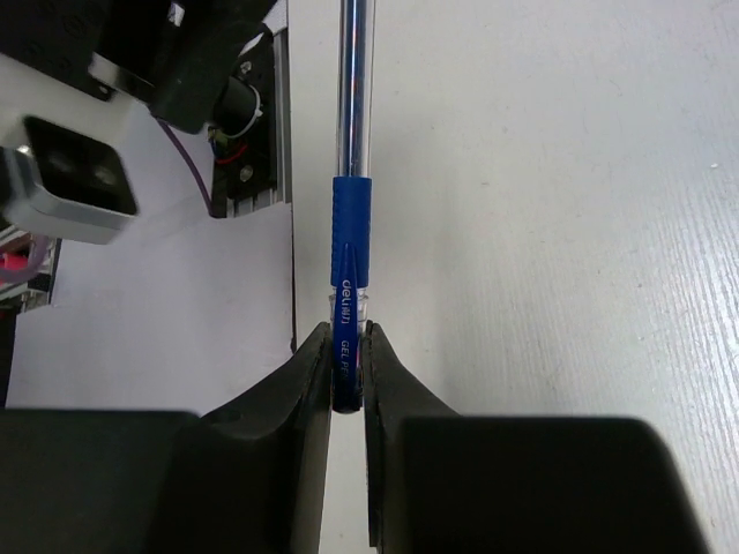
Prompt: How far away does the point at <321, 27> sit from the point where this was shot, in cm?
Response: 52.0 centimeters

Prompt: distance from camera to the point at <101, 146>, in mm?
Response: 191 millimeters

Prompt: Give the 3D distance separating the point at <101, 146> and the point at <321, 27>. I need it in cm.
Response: 41.0 centimeters

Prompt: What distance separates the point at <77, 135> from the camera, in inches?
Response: 7.2 inches

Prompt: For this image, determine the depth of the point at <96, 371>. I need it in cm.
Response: 60.8 centimeters

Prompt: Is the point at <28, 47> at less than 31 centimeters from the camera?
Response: Yes

